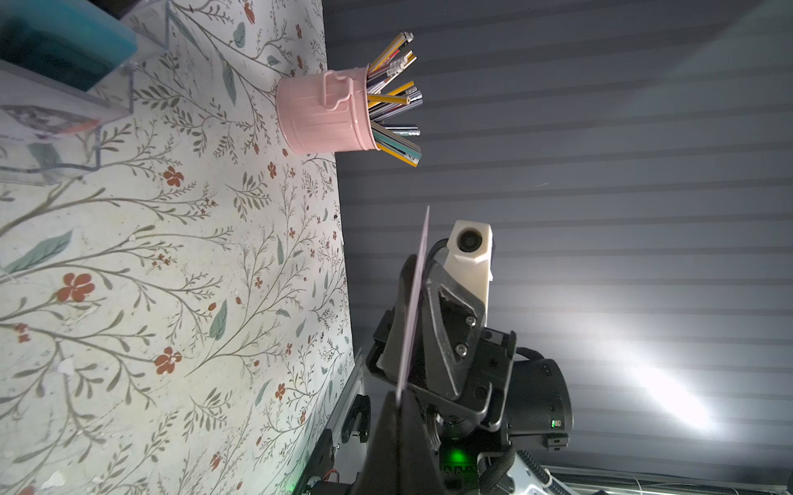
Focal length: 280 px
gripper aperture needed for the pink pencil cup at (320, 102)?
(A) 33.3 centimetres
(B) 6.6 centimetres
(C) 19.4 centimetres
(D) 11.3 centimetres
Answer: D
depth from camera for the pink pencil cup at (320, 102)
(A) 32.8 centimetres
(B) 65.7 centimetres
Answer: A
